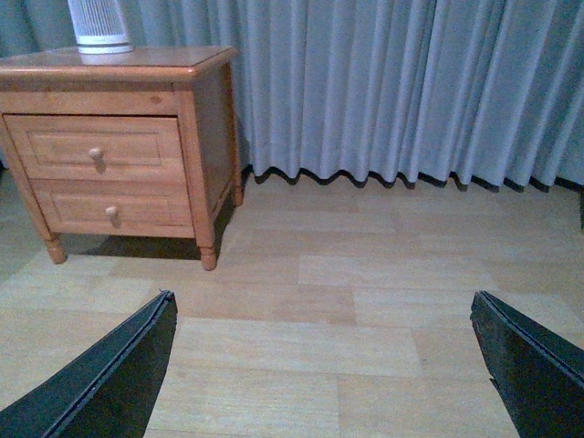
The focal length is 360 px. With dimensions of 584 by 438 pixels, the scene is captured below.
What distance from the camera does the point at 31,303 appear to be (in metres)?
0.853

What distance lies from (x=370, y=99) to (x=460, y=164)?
358mm

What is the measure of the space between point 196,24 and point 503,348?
1.113 metres

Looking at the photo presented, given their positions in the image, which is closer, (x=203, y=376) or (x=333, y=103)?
(x=203, y=376)

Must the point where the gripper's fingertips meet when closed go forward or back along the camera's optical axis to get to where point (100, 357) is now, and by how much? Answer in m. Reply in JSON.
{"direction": "back", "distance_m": 0.027}

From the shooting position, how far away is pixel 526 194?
4.139ft

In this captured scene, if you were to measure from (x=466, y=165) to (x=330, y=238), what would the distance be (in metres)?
0.472

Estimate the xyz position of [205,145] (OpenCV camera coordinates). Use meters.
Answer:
(-0.190, -0.171, 0.796)

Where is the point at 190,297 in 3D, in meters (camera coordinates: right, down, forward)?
(-0.247, 0.181, 0.878)

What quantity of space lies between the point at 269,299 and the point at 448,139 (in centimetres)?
70.8

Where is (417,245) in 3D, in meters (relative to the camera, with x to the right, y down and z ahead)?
(0.373, 0.064, 1.081)

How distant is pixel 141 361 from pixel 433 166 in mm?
1200

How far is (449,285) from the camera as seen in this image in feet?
3.051

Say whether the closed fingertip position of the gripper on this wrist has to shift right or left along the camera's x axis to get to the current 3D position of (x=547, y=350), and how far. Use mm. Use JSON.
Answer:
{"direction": "right", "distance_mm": 45}

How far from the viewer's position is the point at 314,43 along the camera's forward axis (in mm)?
1028

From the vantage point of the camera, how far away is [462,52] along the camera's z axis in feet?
3.199

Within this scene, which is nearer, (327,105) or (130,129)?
(130,129)

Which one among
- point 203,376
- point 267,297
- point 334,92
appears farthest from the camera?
point 334,92

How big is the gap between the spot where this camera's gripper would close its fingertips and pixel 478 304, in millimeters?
43

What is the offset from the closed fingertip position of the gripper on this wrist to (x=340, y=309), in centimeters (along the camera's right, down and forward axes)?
(10.5, 17.9, 74.7)

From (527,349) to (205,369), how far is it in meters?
0.707

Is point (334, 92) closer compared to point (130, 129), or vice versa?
point (130, 129)

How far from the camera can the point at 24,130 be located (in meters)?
0.750

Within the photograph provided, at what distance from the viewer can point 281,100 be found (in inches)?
44.22

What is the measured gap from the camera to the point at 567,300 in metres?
0.880

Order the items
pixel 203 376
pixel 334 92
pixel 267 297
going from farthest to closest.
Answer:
pixel 334 92 → pixel 267 297 → pixel 203 376

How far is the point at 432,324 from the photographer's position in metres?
0.813
